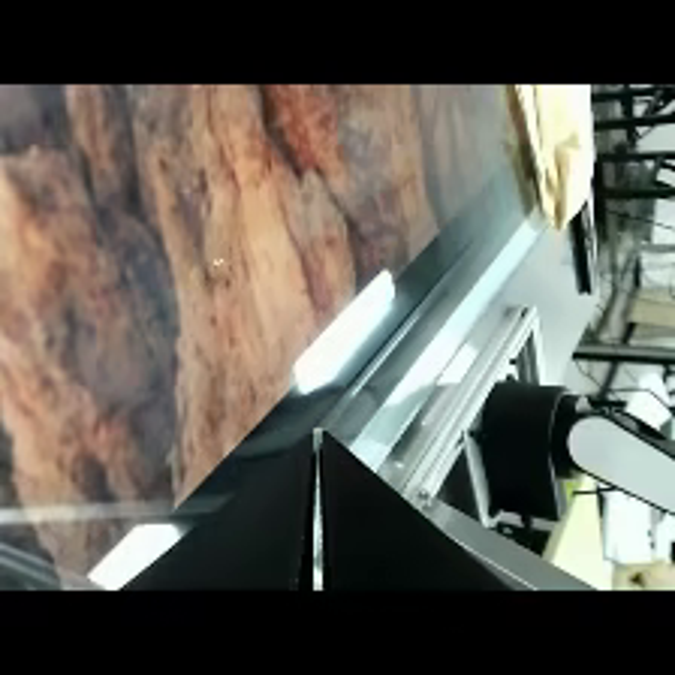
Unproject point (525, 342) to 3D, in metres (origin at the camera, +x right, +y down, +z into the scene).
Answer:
(0.253, -0.009, 0.866)

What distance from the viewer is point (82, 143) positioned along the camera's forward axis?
0.347 metres

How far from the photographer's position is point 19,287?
325 millimetres

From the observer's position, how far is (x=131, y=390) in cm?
38.7

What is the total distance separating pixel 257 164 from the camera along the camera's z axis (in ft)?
1.504

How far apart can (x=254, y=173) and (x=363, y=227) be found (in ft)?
0.471

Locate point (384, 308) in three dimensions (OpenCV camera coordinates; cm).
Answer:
(6.0, -3.5, 61.9)

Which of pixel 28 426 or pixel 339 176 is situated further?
pixel 339 176

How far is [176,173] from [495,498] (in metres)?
0.527

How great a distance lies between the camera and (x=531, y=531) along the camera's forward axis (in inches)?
34.90

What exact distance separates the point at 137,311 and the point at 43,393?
0.069 meters

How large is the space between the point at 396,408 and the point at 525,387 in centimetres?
20.2

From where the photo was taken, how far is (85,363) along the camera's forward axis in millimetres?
361

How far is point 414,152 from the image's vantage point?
25.16 inches

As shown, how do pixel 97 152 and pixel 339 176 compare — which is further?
pixel 339 176

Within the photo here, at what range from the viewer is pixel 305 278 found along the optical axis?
0.516 m

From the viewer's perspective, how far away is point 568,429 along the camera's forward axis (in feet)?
2.287

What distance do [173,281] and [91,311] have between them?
5.8 centimetres

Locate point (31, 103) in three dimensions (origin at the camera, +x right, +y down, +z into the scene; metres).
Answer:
(-0.126, -0.109, 0.322)

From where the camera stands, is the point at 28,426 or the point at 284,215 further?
the point at 284,215

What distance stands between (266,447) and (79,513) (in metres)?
0.156
